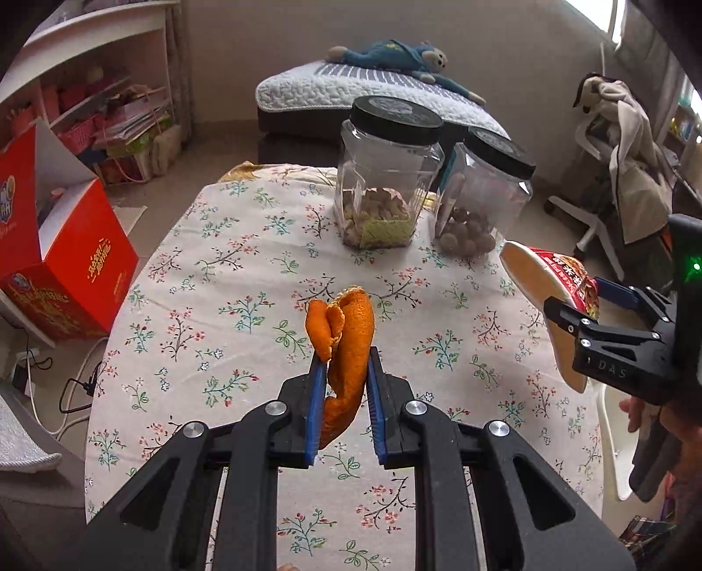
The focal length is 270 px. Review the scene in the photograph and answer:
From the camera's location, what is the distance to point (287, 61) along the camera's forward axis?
75.6 centimetres

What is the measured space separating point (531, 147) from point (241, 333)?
1.434 metres

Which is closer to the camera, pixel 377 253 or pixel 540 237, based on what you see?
pixel 377 253

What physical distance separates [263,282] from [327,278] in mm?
69

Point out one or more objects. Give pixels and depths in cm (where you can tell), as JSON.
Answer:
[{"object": "red box", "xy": [73, 263]}, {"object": "orange peel", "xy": [346, 325], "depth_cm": 10.9}, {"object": "white chair", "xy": [614, 439]}, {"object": "floral tablecloth", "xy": [227, 272], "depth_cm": 28.1}, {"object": "bowl", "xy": [531, 272], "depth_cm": 20.1}]

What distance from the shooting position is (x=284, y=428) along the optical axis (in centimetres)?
7.2

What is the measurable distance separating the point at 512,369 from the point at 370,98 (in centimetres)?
33.0

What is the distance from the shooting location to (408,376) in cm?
24.0

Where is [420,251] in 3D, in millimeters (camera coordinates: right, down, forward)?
(95, -51, 334)

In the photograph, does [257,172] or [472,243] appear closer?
[472,243]

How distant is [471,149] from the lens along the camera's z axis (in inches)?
9.53

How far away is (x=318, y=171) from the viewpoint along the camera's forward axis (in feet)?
1.254

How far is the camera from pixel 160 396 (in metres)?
0.194

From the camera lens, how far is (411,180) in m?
0.251

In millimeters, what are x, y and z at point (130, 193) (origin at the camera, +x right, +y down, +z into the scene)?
(-843, -379, 758)

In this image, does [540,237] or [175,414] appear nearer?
[175,414]

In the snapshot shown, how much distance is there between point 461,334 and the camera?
272mm

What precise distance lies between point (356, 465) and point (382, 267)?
0.692 feet
